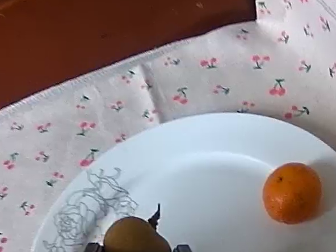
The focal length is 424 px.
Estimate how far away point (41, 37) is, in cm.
34.9
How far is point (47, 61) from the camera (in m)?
0.368
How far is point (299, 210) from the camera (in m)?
0.207
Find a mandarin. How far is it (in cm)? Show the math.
Pixel: (292, 193)
Edges: (292, 162), (292, 224)
Size in the image = 224 − 162 = 62 px
Actual size ≈ 3.2 cm
Depth = focal length × actual size / size in the image = 424 × 3.2 / 62 = 21.9 cm
